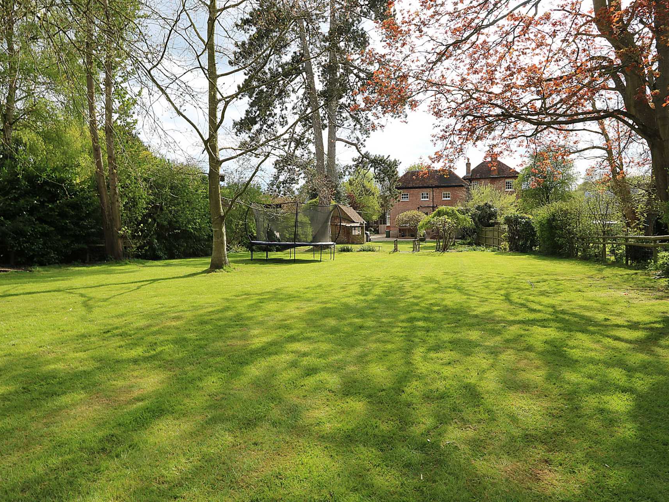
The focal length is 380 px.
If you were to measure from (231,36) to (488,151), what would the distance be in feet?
22.8

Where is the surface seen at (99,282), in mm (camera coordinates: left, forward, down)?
(5006, 8024, 662)

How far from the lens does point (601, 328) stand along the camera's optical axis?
14.1ft

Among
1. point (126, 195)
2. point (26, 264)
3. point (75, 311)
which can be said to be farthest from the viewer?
point (126, 195)

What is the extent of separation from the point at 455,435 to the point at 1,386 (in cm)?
327

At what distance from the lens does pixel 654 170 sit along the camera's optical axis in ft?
24.8

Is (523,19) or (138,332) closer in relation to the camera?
(138,332)

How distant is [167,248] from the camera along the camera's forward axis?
15.4 m

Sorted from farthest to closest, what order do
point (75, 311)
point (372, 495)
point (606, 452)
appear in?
point (75, 311), point (606, 452), point (372, 495)

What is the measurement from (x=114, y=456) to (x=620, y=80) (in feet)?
33.4

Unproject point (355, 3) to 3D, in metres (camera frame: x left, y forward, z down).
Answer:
(-0.57, 10.35, -6.74)

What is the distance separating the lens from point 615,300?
5778mm

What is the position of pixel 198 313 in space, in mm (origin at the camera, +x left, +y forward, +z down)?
(1828, 5062, 841)

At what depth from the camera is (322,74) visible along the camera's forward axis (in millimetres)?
16651

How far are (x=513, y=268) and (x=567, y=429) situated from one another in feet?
30.0

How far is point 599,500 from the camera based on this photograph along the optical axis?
5.51 feet

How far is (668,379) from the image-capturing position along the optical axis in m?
2.88

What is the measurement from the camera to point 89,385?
9.35 feet

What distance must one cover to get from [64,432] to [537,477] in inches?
101

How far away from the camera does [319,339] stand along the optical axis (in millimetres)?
3901

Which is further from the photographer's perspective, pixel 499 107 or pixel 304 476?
pixel 499 107

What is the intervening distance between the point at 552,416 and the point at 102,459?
257cm

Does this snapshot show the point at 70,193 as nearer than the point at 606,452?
No
